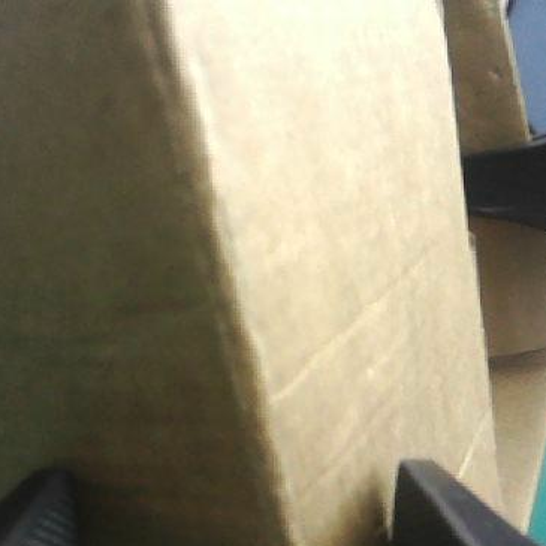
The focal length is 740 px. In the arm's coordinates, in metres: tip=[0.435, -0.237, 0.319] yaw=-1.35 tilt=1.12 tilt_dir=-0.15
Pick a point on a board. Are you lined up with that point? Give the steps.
Board: pixel (204, 299)
Spot straight below the gripper: (237, 516)
Error right in the picture ≈ -0.028 m
Error up in the picture ≈ 0.010 m
Picture right, in the arm's axes = (cos(yaw), sin(yaw)) = (cos(-1.35), sin(-1.35)) = (0.219, -0.976)
Picture up, in the arm's axes = (-sin(yaw), cos(yaw)) = (0.976, 0.219)
Move = error right · picture right + error up · picture up = -0.028 · (0.219, -0.976) + 0.010 · (0.976, 0.219) = (0.004, 0.030) m
New position = tip + move = (0.435, -0.237) + (0.004, 0.030) = (0.439, -0.207) m
Distance to move = √(0.004² + 0.030²) = 0.030 m
Lined up (within 0.02 m)? 0.030 ≥ 0.02, so no
